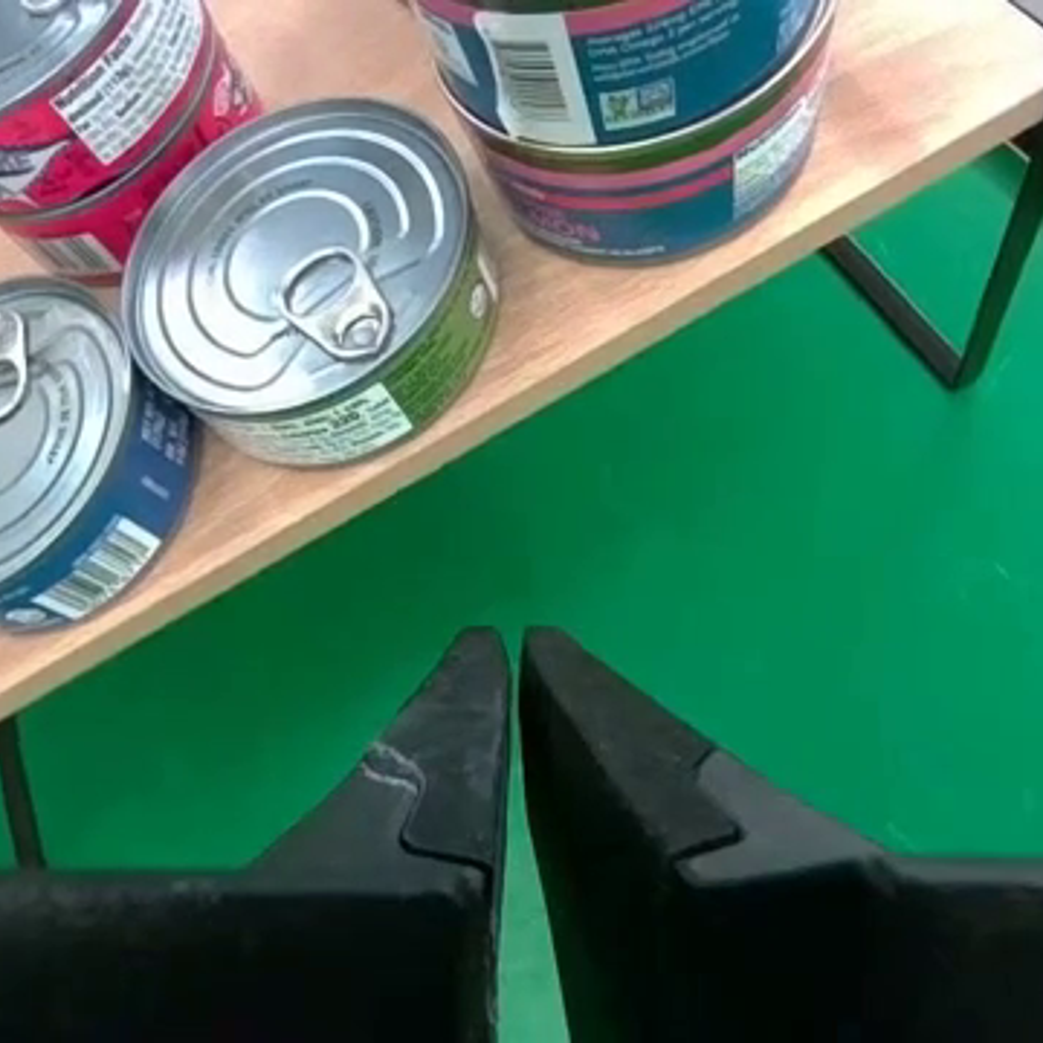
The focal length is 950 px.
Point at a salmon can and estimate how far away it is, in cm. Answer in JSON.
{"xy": [633, 204], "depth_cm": 19.8}
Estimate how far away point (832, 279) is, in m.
0.368
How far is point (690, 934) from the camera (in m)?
0.055
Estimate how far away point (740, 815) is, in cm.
6.3
